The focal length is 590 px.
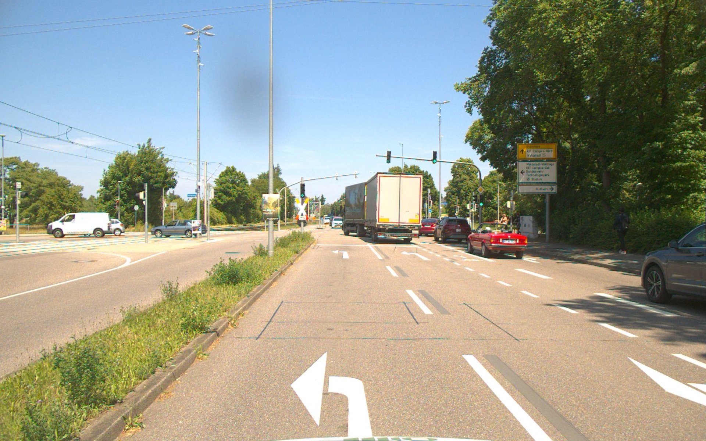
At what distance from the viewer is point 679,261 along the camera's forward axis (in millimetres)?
10830

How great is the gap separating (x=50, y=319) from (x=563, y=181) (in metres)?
31.1

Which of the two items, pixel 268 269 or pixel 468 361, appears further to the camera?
pixel 268 269

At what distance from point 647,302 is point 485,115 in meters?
22.0

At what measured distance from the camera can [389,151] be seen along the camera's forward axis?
41236 millimetres

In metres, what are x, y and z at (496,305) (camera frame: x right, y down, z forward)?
(2.46, 1.50, 10.62)

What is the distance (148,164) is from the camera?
70.4 m

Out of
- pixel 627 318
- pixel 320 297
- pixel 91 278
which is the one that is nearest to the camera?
pixel 627 318

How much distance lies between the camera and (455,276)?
622 inches

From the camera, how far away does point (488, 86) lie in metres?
31.3

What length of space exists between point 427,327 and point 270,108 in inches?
512

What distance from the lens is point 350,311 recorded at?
378 inches

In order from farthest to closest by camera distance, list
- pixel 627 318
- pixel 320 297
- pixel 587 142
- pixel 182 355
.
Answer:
pixel 587 142 → pixel 320 297 → pixel 627 318 → pixel 182 355

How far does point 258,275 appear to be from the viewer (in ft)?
41.6

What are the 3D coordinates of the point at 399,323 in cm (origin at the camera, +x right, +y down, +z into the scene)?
(60, 149, 870)

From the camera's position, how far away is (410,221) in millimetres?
32715

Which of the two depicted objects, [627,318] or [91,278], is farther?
[91,278]

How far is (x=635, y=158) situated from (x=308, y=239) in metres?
15.6

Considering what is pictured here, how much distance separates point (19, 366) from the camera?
20.0 ft

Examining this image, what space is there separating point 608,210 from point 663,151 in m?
6.52

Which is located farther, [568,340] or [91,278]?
[91,278]

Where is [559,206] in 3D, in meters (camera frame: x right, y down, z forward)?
(11.72, -0.60, 34.69)

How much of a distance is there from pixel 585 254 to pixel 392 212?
37.7 feet
